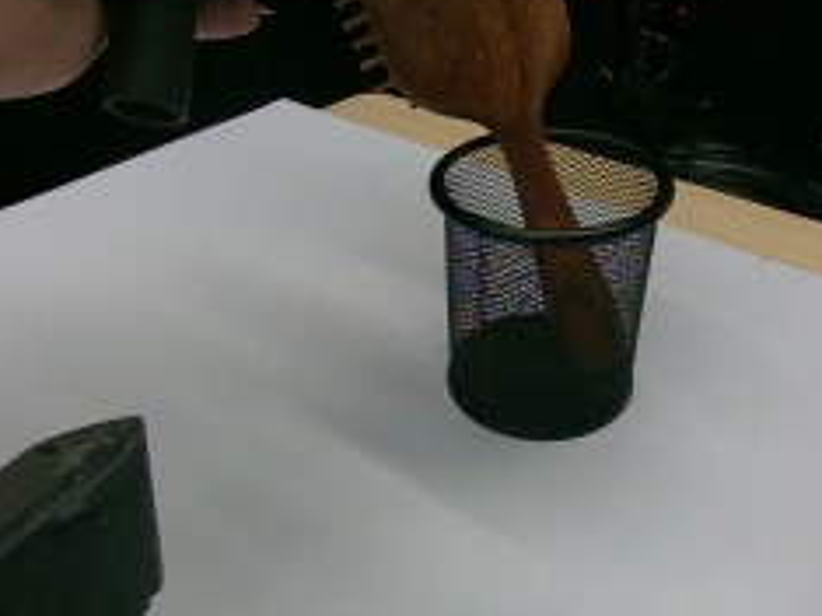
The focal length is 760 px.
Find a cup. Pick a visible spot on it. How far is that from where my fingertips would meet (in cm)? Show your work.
Where the fingertips would meet: at (516, 439), depth ~ 11.2 cm
Cup: at (536, 397), depth ~ 30.4 cm
Ahead = object depth - fingertip depth = 30.4 - 11.2 = 19.2 cm
Right of the fingertips ~ 2.3 cm
Down from the fingertips ~ -0.5 cm
Total distance = sqrt(ahead**2 + right**2 + down**2) = sqrt(19.2**2 + 2.3**2 + (-0.5)**2) = 19.3 cm
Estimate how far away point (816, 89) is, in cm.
150.1
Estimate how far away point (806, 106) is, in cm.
154.1
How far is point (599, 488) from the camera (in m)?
0.296
